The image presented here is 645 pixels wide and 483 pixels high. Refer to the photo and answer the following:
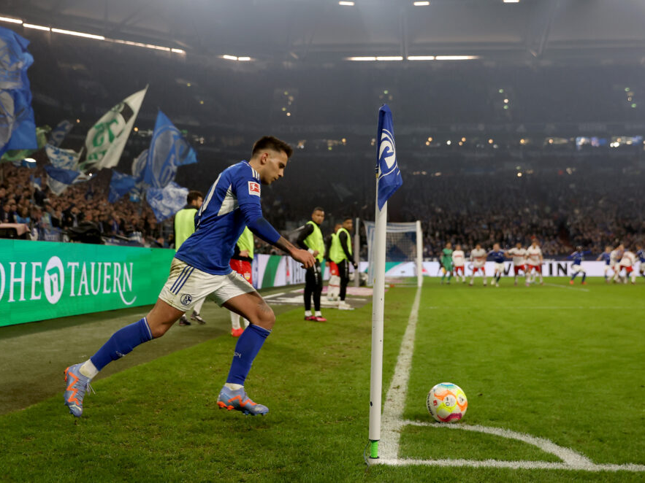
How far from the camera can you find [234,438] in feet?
10.9

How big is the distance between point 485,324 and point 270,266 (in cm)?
1179

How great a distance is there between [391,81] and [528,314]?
115ft

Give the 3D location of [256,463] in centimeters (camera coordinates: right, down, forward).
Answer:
(-35, 119, 288)

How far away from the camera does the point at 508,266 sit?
113ft

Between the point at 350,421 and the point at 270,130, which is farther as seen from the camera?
the point at 270,130

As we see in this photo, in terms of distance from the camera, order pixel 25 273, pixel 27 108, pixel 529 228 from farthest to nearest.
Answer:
pixel 529 228
pixel 27 108
pixel 25 273

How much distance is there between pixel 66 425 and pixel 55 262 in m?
6.23

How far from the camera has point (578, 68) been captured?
136 ft

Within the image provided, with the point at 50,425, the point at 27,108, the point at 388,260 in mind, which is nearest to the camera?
the point at 50,425

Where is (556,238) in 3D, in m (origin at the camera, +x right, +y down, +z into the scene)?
(17.64, -0.19, 41.27)

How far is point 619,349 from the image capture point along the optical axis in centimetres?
686

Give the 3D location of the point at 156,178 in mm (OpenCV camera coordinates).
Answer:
(-4940, -1882, 15974)

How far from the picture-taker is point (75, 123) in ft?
111

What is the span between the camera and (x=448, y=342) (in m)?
7.40

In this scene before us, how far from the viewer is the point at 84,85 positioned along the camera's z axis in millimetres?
33540

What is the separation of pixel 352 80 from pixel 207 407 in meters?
41.3

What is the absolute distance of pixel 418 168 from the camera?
165ft

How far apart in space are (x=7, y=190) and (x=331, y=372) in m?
16.4

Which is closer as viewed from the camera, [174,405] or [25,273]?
[174,405]

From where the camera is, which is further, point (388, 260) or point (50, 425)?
point (388, 260)

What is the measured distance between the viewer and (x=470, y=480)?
2681 millimetres

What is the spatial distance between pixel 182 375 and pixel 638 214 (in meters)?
47.3
